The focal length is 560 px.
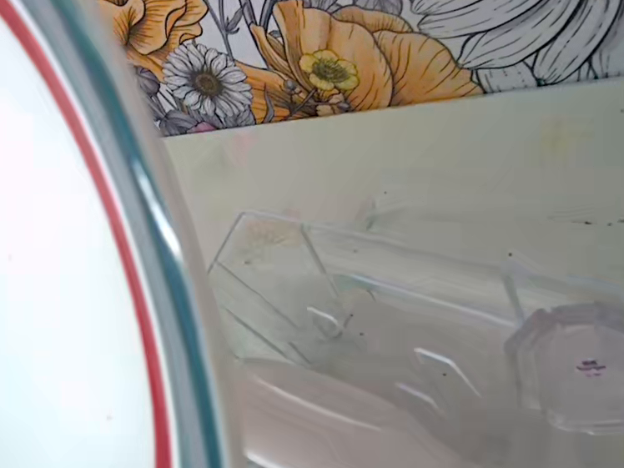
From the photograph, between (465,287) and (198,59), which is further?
(198,59)

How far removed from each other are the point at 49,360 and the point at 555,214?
0.446 m

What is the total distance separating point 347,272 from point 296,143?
18.9 cm

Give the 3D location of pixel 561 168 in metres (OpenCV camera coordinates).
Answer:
(0.179, -0.046, 0.504)

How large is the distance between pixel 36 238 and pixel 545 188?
0.464 m

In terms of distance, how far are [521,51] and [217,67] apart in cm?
31.7

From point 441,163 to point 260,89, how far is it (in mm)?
245

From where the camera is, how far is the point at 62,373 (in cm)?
9.7

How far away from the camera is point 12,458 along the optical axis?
0.116m

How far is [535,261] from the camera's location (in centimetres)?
47.1

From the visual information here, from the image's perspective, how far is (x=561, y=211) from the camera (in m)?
0.484

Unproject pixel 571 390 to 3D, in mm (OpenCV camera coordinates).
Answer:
(111, 68, 301)

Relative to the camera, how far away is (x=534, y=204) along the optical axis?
496 mm

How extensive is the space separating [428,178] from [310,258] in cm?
12.3

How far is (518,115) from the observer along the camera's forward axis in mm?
550

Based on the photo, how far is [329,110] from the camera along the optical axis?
69.1 centimetres

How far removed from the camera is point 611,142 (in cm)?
50.0

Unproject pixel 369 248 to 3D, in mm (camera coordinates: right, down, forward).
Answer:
(43, 13, 540)

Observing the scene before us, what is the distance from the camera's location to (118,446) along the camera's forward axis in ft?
0.299
